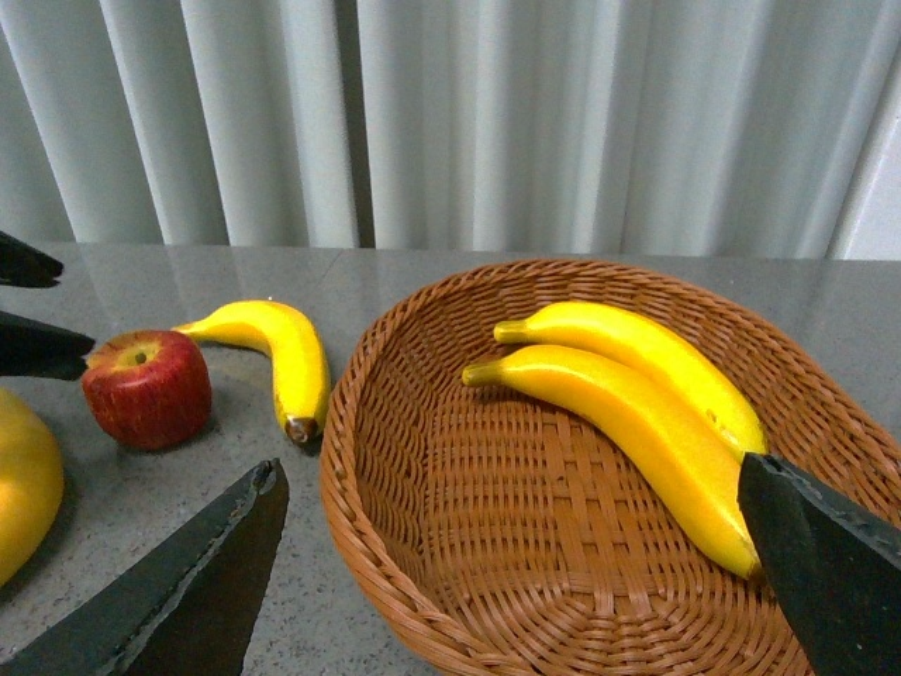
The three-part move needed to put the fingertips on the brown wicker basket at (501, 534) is one inch right, six inches down and five inches forward.
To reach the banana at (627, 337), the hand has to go right.
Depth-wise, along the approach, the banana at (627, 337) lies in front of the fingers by ten inches.
